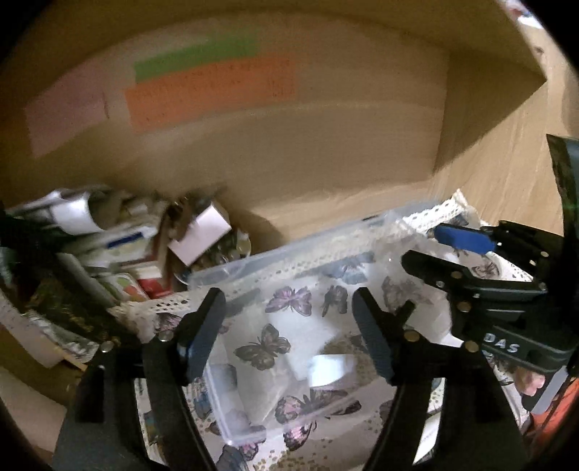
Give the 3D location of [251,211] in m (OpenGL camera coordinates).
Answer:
(-0.057, 0.034, -0.325)

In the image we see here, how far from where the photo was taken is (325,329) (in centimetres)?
23.0

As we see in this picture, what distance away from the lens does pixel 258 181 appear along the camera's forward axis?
0.989 ft

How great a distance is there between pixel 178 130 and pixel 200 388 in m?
0.287

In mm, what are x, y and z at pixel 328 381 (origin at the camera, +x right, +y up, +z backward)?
(38, -146, -182)

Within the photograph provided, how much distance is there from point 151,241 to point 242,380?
16.4cm

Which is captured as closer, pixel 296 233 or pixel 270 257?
pixel 270 257

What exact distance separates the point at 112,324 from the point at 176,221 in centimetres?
14.4

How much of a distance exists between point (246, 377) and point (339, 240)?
0.226 meters

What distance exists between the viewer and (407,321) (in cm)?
22.5

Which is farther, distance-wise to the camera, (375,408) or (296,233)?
(296,233)

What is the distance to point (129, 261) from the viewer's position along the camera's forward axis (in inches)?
6.44

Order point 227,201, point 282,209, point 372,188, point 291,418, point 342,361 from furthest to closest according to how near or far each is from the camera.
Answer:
point 372,188 > point 282,209 > point 227,201 > point 342,361 > point 291,418

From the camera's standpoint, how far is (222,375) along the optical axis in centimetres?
18.6

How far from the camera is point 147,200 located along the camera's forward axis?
0.227 meters

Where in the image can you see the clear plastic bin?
[290, 254]

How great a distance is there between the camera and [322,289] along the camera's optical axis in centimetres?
27.3

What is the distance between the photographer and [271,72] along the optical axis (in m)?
0.214
